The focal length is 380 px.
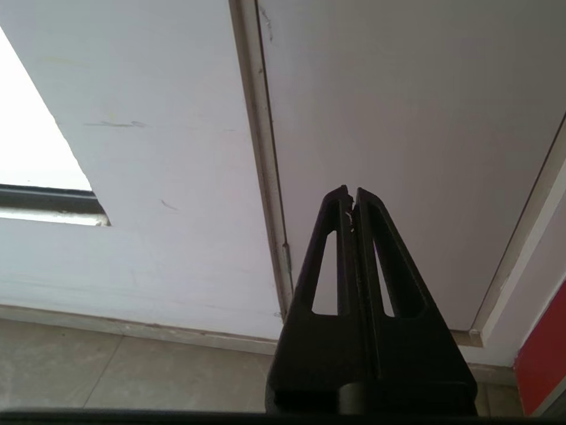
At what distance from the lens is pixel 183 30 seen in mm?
602

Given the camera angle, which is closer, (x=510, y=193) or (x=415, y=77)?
(x=415, y=77)

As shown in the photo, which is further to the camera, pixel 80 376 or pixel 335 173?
pixel 80 376

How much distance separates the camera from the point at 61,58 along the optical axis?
2.234 feet

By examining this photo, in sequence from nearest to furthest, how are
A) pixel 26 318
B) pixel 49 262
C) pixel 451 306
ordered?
pixel 451 306
pixel 49 262
pixel 26 318

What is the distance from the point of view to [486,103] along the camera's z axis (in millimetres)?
587

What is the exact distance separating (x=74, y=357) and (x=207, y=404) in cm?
47.8

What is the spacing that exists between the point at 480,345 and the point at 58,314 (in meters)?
1.299

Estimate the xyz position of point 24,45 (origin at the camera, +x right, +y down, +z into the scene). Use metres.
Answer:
(-0.427, -0.277, 0.682)

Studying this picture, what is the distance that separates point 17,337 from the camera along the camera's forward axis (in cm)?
134.5

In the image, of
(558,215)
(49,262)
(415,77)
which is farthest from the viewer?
(49,262)

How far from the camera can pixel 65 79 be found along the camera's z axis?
0.708 m

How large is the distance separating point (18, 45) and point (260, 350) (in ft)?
3.091

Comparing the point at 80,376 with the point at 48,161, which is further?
the point at 80,376

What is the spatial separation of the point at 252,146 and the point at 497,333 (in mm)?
759

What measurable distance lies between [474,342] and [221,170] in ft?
2.589

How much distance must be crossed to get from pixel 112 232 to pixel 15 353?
0.690 m

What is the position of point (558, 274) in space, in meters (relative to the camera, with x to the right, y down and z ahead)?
(0.568, 0.128, 0.738)

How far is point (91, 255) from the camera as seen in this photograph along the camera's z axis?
3.451ft

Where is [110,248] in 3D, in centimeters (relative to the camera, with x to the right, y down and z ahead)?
(-43.4, 9.1, 101.4)

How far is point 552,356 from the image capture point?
761 millimetres

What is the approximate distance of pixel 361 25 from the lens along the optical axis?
0.560 meters

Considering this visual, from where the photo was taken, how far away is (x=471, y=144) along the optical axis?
0.638 metres
